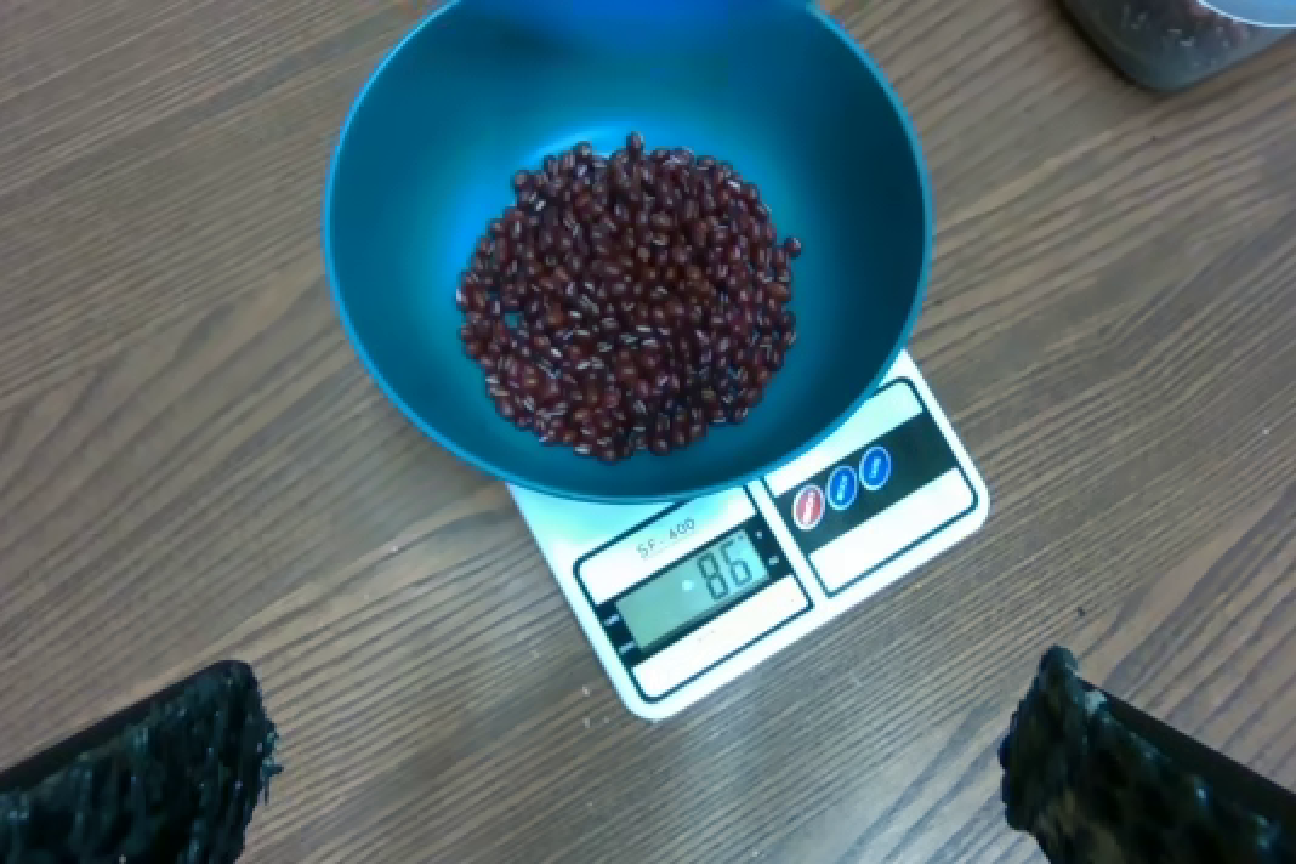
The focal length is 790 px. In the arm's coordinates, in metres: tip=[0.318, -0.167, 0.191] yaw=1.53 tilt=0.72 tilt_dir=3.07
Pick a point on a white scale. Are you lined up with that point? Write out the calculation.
White scale: at (894, 486)
Where the gripper would land if lowered vertically: (632, 668)
Offset right in the image ≈ 0.094 m
Offset up in the image ≈ 0.065 m
Image right, in the arm's axes = (cos(yaw), sin(yaw)) = (cos(1.53), sin(1.53)) = (0.041, 0.999)
Image up, in the arm's axes = (-sin(yaw), cos(yaw)) = (-0.999, 0.041)
Move = offset right × image right + offset up × image up = 0.094 × (0.041, 0.999) + 0.065 × (-0.999, 0.041) = (-0.061, 0.097) m
Target = tip + move = (0.318, -0.167) + (-0.061, 0.097) = (0.257, -0.070) m
Distance to move = √((-0.061)² + 0.097²) = 0.115 m
Lined up (within 0.02 m)? 0.115 ≥ 0.02, so no
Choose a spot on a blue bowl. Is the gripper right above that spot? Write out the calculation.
Blue bowl: at (411, 258)
Where the gripper would land if lowered vertically: (632, 668)
Offset right in the image ≈ -0.074 m
Offset up in the image ≈ 0.128 m
Image right, in the arm's axes = (cos(yaw), sin(yaw)) = (cos(1.53), sin(1.53)) = (0.041, 0.999)
Image up, in the arm's axes = (-sin(yaw), cos(yaw)) = (-0.999, 0.041)
Move = offset right × image right + offset up × image up = -0.074 × (0.041, 0.999) + 0.128 × (-0.999, 0.041) = (-0.131, -0.069) m
Target = tip + move = (0.318, -0.167) + (-0.131, -0.069) = (0.187, -0.236) m
Distance to move = √((-0.131)² + (-0.069)²) = 0.148 m
Lined up (within 0.02 m)? 0.148 ≥ 0.02, so no
